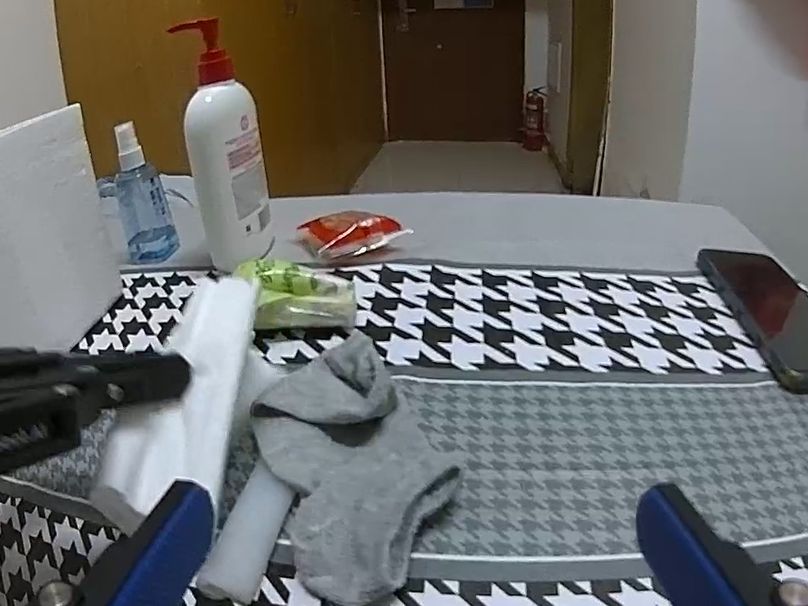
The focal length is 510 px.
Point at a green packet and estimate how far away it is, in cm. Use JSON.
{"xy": [297, 291], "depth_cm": 29.5}
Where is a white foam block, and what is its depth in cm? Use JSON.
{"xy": [14, 237], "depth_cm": 24.0}
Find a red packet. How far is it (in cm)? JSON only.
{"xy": [352, 230], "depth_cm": 37.5}
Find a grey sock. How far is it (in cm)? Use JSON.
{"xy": [352, 462], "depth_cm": 21.8}
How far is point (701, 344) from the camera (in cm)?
28.4
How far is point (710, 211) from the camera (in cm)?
47.3
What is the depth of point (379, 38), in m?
3.290
